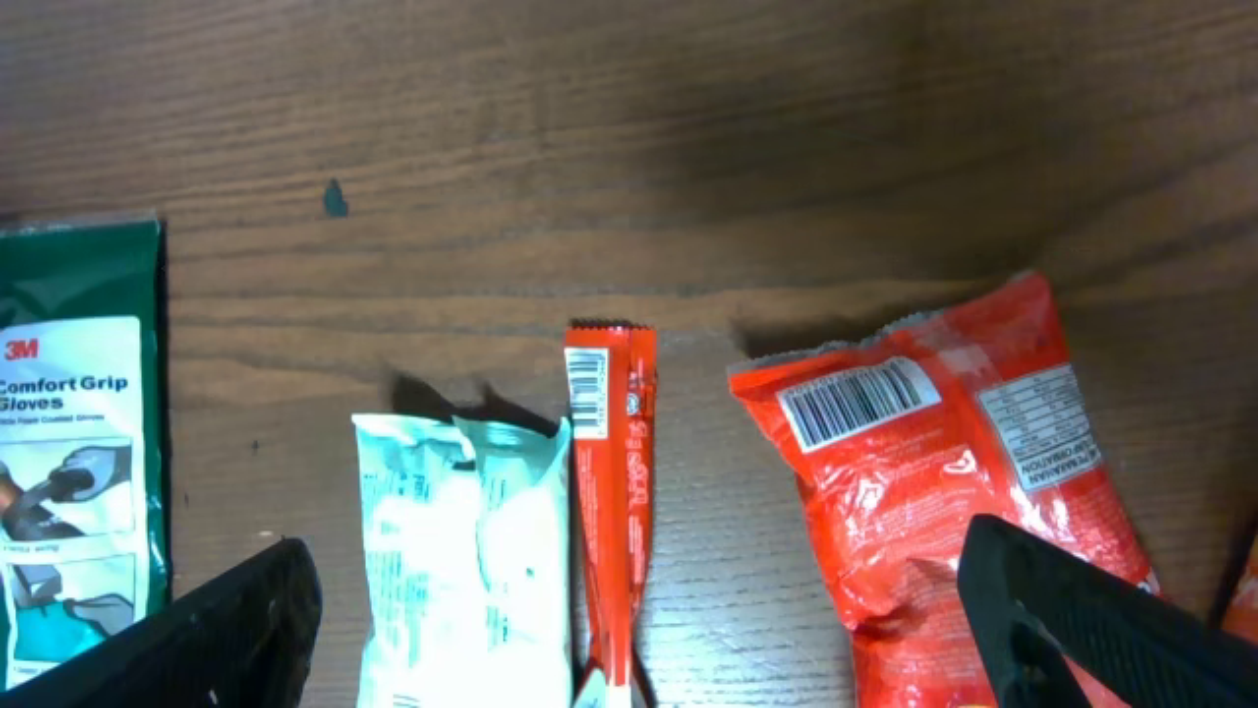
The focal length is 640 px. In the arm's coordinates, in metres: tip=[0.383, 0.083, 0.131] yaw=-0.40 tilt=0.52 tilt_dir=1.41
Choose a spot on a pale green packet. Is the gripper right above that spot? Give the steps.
Pale green packet: pixel (464, 478)
Going straight down, the gripper lands at: (675, 476)
Offset right in the image ≈ -0.071 m
Offset up in the image ≈ 0.000 m
Image right, in the arm's axes = (cos(yaw), sin(yaw)) = (cos(-0.40), sin(-0.40)) = (0.921, -0.389)
Image up, in the arm's axes = (-sin(yaw), cos(yaw)) = (0.389, 0.921)
Move = offset right × image right + offset up × image up = -0.071 × (0.921, -0.389) + 0.000 × (0.389, 0.921) = (-0.065, 0.028) m
Target = tip + move = (0.383, 0.083) + (-0.065, 0.028) = (0.318, 0.111) m
Length of the move = √((-0.065)² + 0.028²) = 0.071 m
Lined up (within 0.02 m)? 0.071 ≥ 0.02, so no
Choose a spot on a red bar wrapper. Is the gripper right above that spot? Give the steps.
Red bar wrapper: pixel (924, 421)
Going straight down, the gripper lands at: (675, 476)
Offset right in the image ≈ 0.076 m
Offset up in the image ≈ 0.022 m
Image right, in the arm's axes = (cos(yaw), sin(yaw)) = (cos(-0.40), sin(-0.40)) = (0.921, -0.389)
Image up, in the arm's axes = (-sin(yaw), cos(yaw)) = (0.389, 0.921)
Move = offset right × image right + offset up × image up = 0.076 × (0.921, -0.389) + 0.022 × (0.389, 0.921) = (0.079, -0.009) m
Target = tip + move = (0.383, 0.083) + (0.079, -0.009) = (0.462, 0.074) m
Length of the move = √(0.079² + (-0.009)²) = 0.080 m
Lined up (within 0.02 m)? 0.080 ≥ 0.02, so no
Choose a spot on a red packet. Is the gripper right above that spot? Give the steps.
Red packet: pixel (610, 353)
Going straight down, the gripper lands at: (675, 476)
Offset right in the image ≈ -0.023 m
Offset up in the image ≈ 0.044 m
Image right, in the arm's axes = (cos(yaw), sin(yaw)) = (cos(-0.40), sin(-0.40)) = (0.921, -0.389)
Image up, in the arm's axes = (-sin(yaw), cos(yaw)) = (0.389, 0.921)
Move = offset right × image right + offset up × image up = -0.023 × (0.921, -0.389) + 0.044 × (0.389, 0.921) = (-0.004, 0.049) m
Target = tip + move = (0.383, 0.083) + (-0.004, 0.049) = (0.379, 0.132) m
Length of the move = √((-0.004)² + 0.049²) = 0.049 m
Lined up (within 0.02 m)? 0.049 ≥ 0.02, so no
